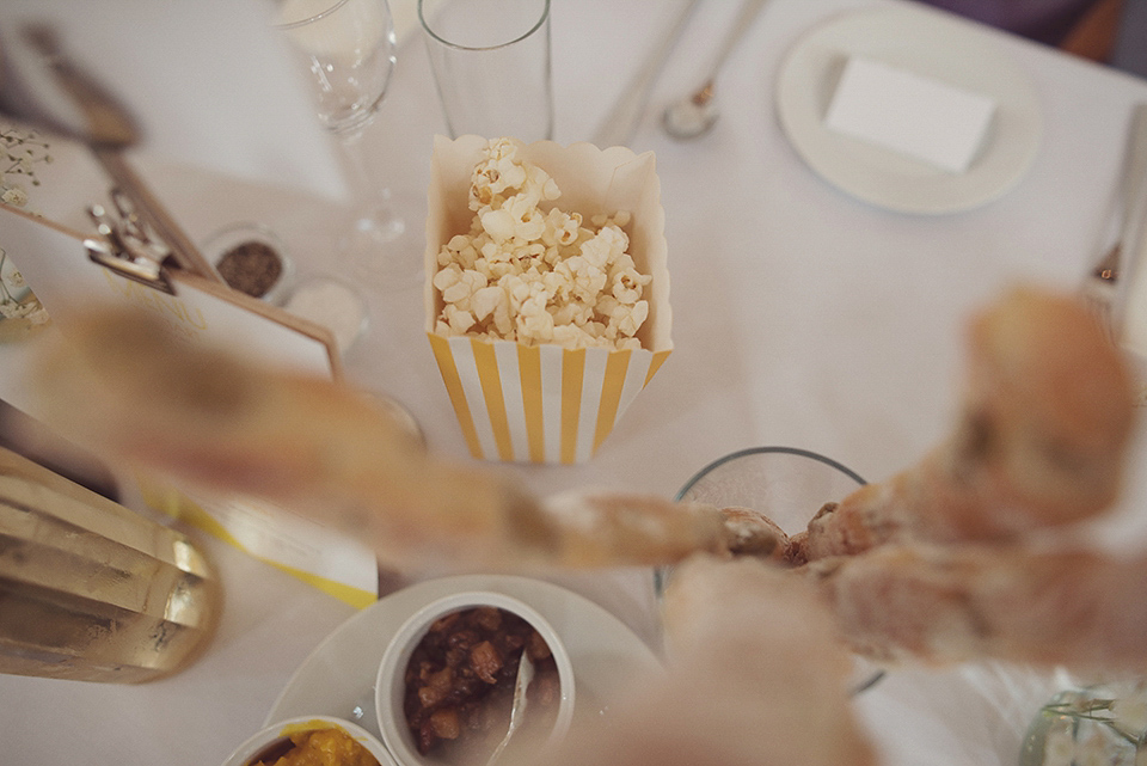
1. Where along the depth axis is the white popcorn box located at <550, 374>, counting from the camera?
Approximately 12.2 inches.
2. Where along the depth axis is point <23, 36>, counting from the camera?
Approximately 10.1 inches.
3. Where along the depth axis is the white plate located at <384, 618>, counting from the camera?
Approximately 13.9 inches.
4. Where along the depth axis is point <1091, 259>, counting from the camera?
Approximately 17.2 inches.
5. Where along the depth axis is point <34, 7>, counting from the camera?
Approximately 10.3 inches.
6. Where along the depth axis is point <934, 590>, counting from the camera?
Approximately 7.4 inches.
